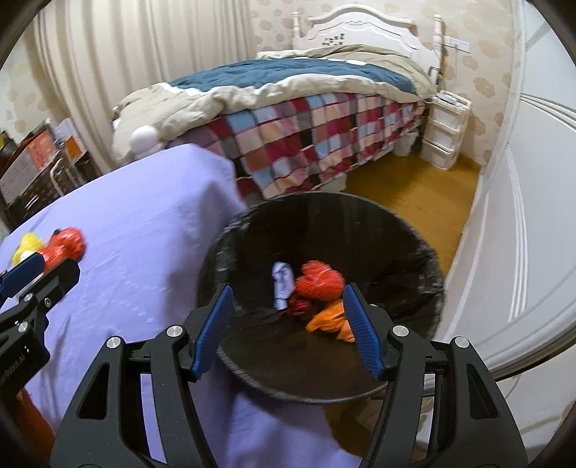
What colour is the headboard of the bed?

White.

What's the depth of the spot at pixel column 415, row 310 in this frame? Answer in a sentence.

The spot at pixel column 415, row 310 sits about 0.214 m away.

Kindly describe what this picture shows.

The picture shows a bedroom viewed from a gripper-mounted camera, with a round black container holding several colourful items in the foreground and a bed with a plaid cover behind it.

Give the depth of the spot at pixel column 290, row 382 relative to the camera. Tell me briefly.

Roughly 0.164 m.

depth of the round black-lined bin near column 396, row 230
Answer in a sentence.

The round black-lined bin near column 396, row 230 sits about 0.270 m away.

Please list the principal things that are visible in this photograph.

A bed, a round dark container with several small items inside, a cloth-like surface, a small set of drawers, curtains and black gripper fingers are visible.

